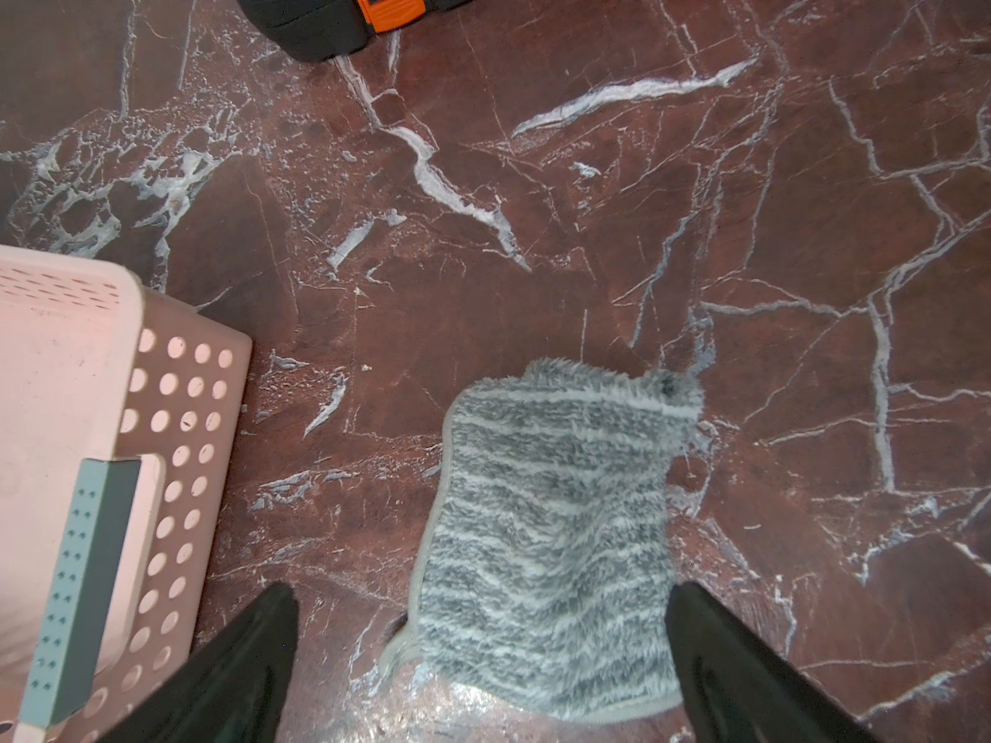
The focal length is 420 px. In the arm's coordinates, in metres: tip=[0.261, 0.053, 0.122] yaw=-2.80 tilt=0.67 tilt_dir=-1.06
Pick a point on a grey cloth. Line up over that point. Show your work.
Grey cloth: pixel (554, 516)
Spot straight below the gripper: (508, 536)
Error right in the image ~ 0.018 m
Error up in the image ~ 0.012 m
Image right, in the arm's axes = (cos(yaw), sin(yaw)) = (cos(-2.80), sin(-2.80)) = (-0.942, -0.335)
Image up, in the arm's axes = (-sin(yaw), cos(yaw)) = (0.335, -0.942)
Move = error right * image right + error up * image up = 0.018 * (-0.942, -0.335) + 0.012 * (0.335, -0.942) = (-0.013, -0.017) m
Target = tip + move = (0.261, 0.053) + (-0.013, -0.017) = (0.248, 0.036) m
Length of the move = sqrt((-0.013)**2 + (-0.017)**2) = 0.021 m
Lined up before moving (within 0.02 m)? 0.021 >= 0.02, so no
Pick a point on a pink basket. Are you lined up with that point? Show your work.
Pink basket: pixel (180, 449)
Spot straight below the gripper: (508, 536)
Error right in the image ~ -0.145 m
Error up in the image ~ 0.032 m
Image right, in the arm's axes = (cos(yaw), sin(yaw)) = (cos(-2.80), sin(-2.80)) = (-0.942, -0.335)
Image up, in the arm's axes = (-sin(yaw), cos(yaw)) = (0.335, -0.942)
Move = error right * image right + error up * image up = -0.145 * (-0.942, -0.335) + 0.032 * (0.335, -0.942) = (0.147, 0.018) m
Target = tip + move = (0.261, 0.053) + (0.147, 0.018) = (0.408, 0.071) m
Length of the move = sqrt(0.147**2 + 0.018**2) = 0.148 m
Lined up (within 0.02 m)? 0.148 >= 0.02, so no
